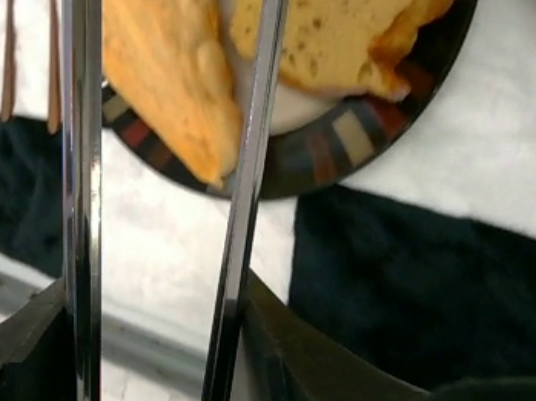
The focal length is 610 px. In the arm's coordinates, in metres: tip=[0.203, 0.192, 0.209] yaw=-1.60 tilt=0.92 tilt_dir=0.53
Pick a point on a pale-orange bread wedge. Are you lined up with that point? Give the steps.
Pale-orange bread wedge: at (166, 63)
Where the gripper would land, going straight down: (378, 197)
Gap right in the picture ≈ -0.085 m
Gap up in the picture ≈ 0.064 m
Picture right, in the arm's axes = (cos(yaw), sin(yaw)) = (cos(-1.60), sin(-1.60)) = (-0.029, -1.000)
Picture up, in the arm's axes = (-sin(yaw), cos(yaw)) = (1.000, -0.029)
Move = gap right × picture right + gap up × picture up = -0.085 × (-0.029, -1.000) + 0.064 × (1.000, -0.029) = (0.066, 0.083) m
Goal = tip + move = (0.203, 0.192) + (0.066, 0.083) = (0.269, 0.275) m
Length of the move = √(0.066² + 0.083²) = 0.106 m
Lined up (within 0.02 m)? 0.106 ≥ 0.02, so no
